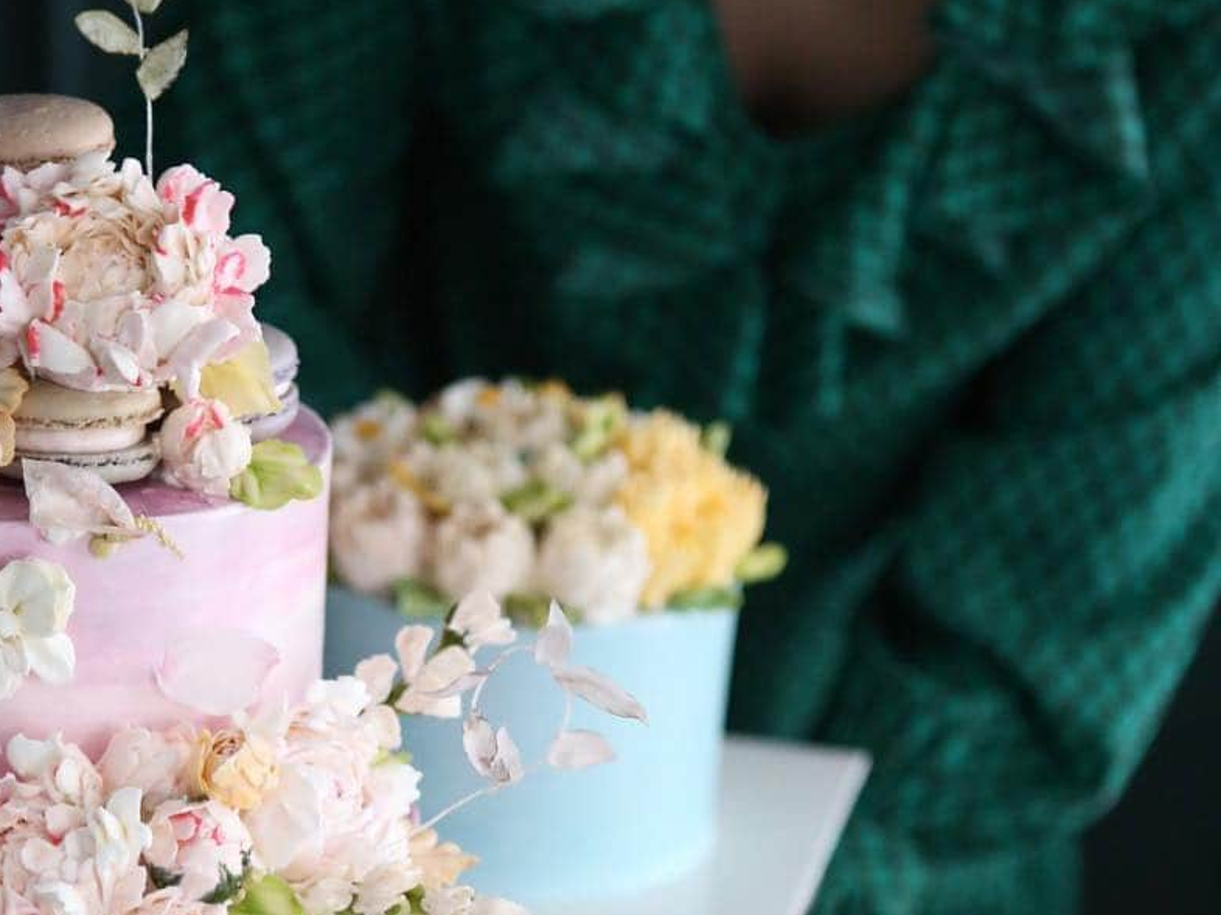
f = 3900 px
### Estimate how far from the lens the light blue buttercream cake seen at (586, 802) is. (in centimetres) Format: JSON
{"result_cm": 132.8}

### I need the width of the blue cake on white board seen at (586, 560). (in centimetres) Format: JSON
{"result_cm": 15.4}

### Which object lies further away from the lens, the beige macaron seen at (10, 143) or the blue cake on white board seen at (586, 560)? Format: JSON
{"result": "blue cake on white board"}

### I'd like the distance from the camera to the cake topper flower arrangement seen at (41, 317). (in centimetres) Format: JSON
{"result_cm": 95.3}

